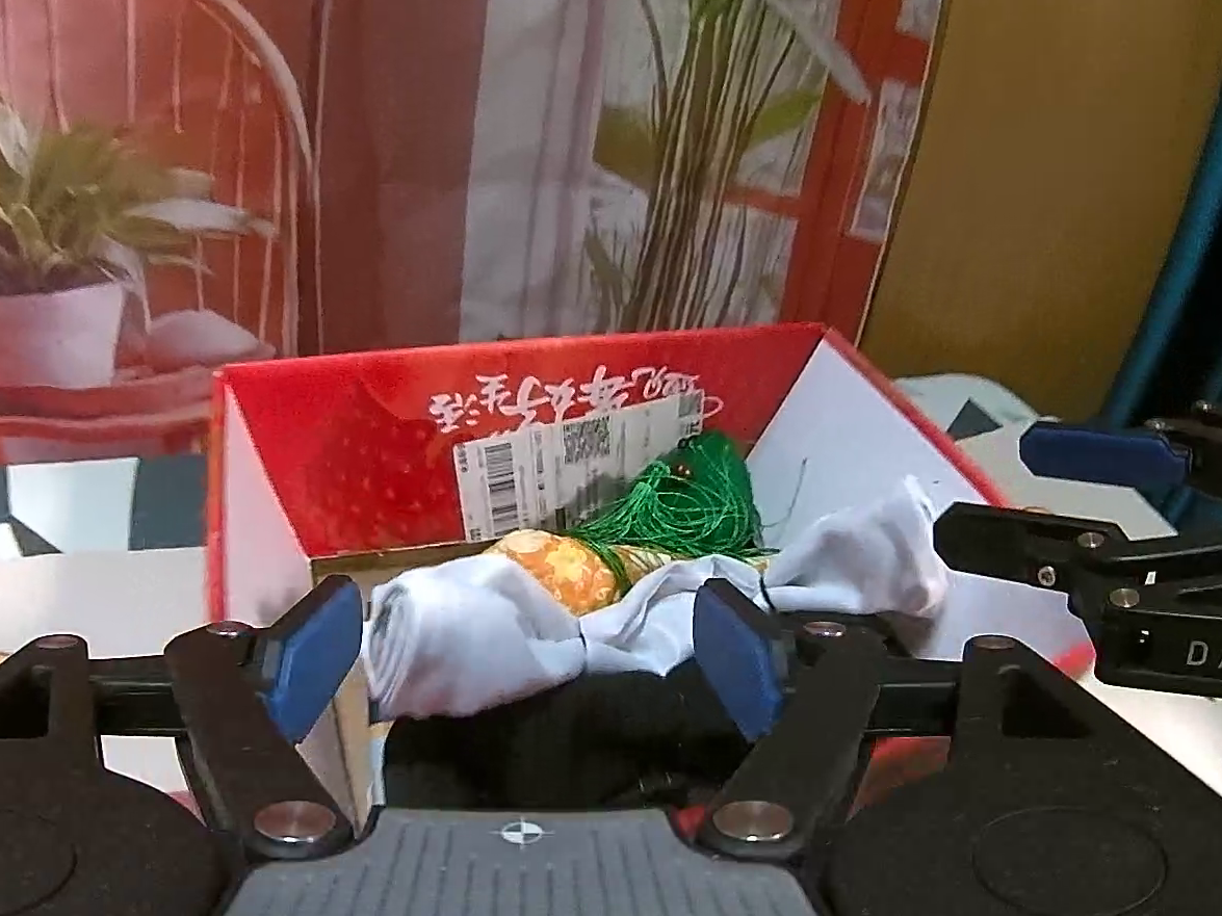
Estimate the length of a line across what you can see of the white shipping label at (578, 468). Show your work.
True span ~ 11.6 cm
Edge pixels: (460, 495), (669, 449)
Apparent span = sqrt((669 - 460)**2 + (495 - 449)**2) = 214 px
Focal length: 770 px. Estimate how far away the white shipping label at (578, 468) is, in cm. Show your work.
Distance = focal length * true span / apparent span = 770 * 11.6 / 214 = 41.7 cm
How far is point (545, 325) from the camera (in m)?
0.671
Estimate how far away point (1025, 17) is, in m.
0.528
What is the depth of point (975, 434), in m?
0.554
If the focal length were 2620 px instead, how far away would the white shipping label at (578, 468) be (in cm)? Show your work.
Distance = focal length * true span / apparent span = 2620 * 11.6 / 214 = 142.0 cm
